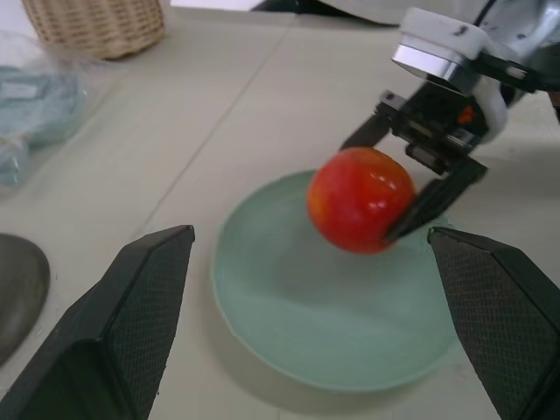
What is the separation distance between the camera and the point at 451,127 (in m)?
0.213

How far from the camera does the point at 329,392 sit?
20.2 centimetres

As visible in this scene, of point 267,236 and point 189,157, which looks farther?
point 189,157

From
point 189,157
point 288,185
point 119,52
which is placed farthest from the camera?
point 119,52

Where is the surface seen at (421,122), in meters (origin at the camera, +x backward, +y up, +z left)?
(-0.224, 0.058, -0.091)

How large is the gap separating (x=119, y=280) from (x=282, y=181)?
246 mm

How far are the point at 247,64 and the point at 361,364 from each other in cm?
43.8

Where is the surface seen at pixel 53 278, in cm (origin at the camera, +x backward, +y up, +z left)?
(-26.8, -5.2, 17.8)

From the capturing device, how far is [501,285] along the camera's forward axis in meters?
0.071

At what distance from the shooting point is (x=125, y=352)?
6.1 centimetres

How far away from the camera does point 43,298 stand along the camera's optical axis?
0.835 feet

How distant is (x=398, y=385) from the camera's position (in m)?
0.194

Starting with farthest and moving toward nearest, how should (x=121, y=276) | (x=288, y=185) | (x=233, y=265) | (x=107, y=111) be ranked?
(x=107, y=111), (x=288, y=185), (x=233, y=265), (x=121, y=276)

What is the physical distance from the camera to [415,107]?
0.748 feet

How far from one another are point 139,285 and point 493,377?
76 millimetres

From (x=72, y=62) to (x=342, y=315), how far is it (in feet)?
1.513

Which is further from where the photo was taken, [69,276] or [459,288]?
[69,276]

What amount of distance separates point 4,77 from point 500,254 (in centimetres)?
52.3

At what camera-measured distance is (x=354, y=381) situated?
19.7 cm

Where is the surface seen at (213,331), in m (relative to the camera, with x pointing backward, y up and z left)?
(-0.231, -0.080, 0.045)

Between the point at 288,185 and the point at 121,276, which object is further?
the point at 288,185

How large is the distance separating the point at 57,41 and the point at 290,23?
367mm

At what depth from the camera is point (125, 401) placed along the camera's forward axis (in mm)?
62
